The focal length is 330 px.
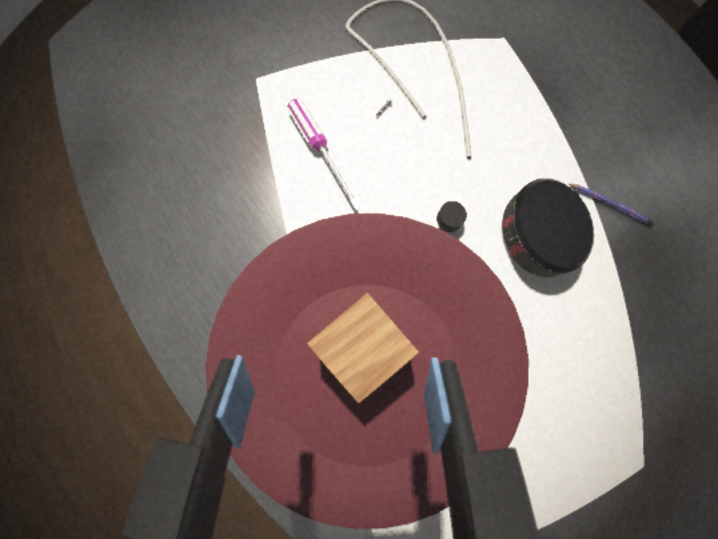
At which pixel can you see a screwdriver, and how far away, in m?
(315, 139), 0.281 m

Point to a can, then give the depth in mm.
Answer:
(547,228), 244 mm

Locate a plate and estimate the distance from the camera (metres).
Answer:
(386, 431), 0.250 metres

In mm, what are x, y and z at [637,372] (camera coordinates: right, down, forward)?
(293, 105, 252)

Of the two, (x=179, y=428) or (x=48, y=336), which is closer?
(x=179, y=428)

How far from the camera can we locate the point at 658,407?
0.244 m

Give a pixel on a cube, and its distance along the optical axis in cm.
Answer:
[363, 347], 21.1 cm

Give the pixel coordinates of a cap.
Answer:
(451, 216)

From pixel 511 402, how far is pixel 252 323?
8.76 inches

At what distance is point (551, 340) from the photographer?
262mm

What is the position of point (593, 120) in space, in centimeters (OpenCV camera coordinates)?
(27.8, -18.0, 30.2)

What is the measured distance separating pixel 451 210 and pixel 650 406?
1.033 feet

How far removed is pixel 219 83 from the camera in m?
0.318

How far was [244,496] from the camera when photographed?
802 mm

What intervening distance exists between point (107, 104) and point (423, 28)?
424 mm

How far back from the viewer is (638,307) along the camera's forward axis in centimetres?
26.4

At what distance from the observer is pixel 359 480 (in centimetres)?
23.9

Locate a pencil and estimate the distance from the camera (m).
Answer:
(611, 203), 0.277 m

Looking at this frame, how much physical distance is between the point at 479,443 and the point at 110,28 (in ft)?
2.613

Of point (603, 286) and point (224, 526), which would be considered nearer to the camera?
point (603, 286)

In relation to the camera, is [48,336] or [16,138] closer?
[48,336]

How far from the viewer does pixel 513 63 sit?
315 millimetres

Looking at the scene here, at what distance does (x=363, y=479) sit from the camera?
23.9 cm
